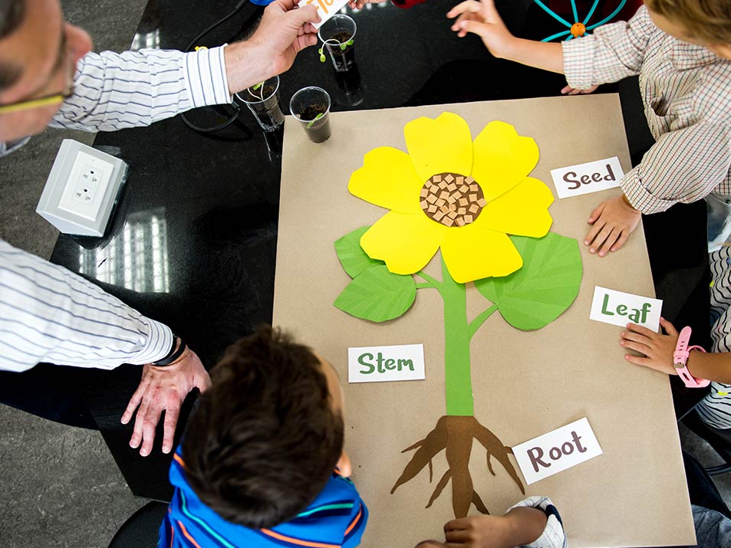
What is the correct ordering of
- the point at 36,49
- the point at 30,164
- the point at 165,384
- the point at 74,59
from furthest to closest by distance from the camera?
the point at 30,164 > the point at 165,384 > the point at 74,59 > the point at 36,49

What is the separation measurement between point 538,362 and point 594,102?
2.03 ft

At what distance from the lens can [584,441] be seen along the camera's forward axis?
1.06m

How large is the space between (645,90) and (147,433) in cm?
121

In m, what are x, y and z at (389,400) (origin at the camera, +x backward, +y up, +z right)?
(-1.12, -0.24, 0.04)

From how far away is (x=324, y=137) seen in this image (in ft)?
4.35

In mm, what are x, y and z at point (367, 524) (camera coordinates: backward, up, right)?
(-1047, -436, 3)

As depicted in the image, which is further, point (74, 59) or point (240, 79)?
point (240, 79)

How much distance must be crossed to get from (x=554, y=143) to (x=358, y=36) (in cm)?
55

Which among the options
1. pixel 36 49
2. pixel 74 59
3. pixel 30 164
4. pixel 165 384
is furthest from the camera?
pixel 30 164

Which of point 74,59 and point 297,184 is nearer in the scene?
point 74,59

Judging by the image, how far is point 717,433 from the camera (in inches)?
49.7

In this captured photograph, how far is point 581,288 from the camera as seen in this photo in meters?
1.16

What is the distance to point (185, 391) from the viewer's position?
3.82 feet

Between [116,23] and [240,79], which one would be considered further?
[116,23]

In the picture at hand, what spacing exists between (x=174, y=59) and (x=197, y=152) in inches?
8.4

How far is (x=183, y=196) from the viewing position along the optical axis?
4.44ft

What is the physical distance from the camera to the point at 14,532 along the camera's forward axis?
198cm

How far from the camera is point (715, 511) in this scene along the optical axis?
1.22 meters

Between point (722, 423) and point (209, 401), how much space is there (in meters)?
1.05

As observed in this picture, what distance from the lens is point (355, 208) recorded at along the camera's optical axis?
1.26m

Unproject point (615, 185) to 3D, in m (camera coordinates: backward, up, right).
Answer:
(-1.24, 0.18, 0.52)

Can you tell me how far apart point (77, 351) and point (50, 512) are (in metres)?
1.31
